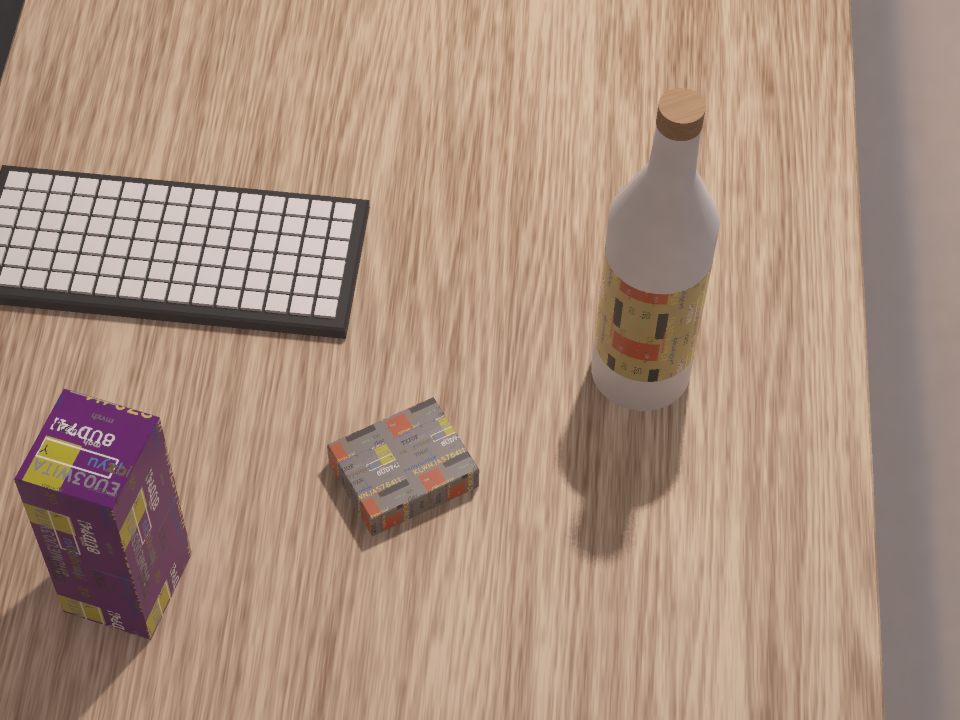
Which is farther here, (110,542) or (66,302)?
(66,302)

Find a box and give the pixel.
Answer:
[106, 512]

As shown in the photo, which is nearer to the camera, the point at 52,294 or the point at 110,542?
the point at 110,542

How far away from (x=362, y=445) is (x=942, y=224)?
45.9 centimetres

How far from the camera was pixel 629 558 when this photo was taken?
4.423 ft

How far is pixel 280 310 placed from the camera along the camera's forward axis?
4.738 ft

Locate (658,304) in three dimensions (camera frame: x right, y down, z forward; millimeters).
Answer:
(124, -38, 1304)

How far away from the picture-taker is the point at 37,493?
1170 mm

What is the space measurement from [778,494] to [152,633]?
46.2 centimetres

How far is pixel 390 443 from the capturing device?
1368 millimetres

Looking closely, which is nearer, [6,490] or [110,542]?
[110,542]

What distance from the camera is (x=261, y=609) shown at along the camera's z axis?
132.1 centimetres

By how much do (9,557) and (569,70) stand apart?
0.628 m

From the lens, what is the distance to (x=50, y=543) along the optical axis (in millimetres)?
1226

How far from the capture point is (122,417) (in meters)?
1.190

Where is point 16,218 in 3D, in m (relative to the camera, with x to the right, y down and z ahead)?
(-0.368, -0.112, 1.494)

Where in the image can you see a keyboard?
(179, 251)

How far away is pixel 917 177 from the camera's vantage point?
4.921 feet

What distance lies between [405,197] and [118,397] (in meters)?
0.289
